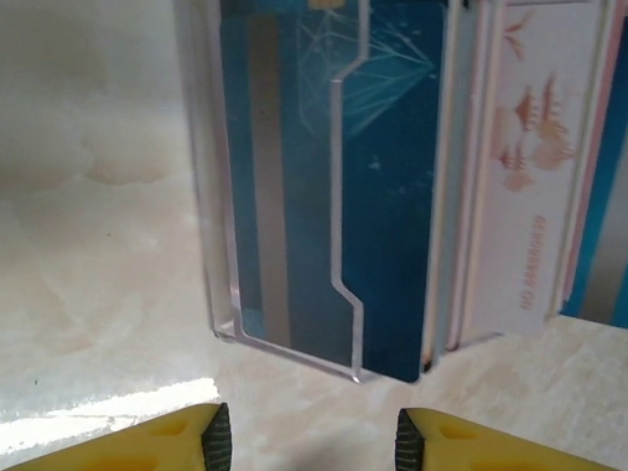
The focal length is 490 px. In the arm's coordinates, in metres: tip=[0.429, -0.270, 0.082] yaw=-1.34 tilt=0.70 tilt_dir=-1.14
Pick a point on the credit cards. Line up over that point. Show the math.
Credit cards: at (387, 174)
Where the gripper would land: (174, 317)
Error right in the picture ~ 0.028 m
Error up in the picture ~ 0.046 m
Picture right, in the arm's axes = (cos(yaw), sin(yaw)) = (cos(-1.34), sin(-1.34)) = (0.229, -0.973)
Picture up, in the arm's axes = (-sin(yaw), cos(yaw)) = (0.973, 0.229)
Move = error right * picture right + error up * picture up = 0.028 * (0.229, -0.973) + 0.046 * (0.973, 0.229) = (0.051, -0.017) m
Goal = tip + move = (0.429, -0.270) + (0.051, -0.017) = (0.480, -0.287) m
Distance to move = sqrt(0.051**2 + (-0.017)**2) = 0.054 m
Lined up before the move (within 0.02 m)? 0.054 >= 0.02, so no
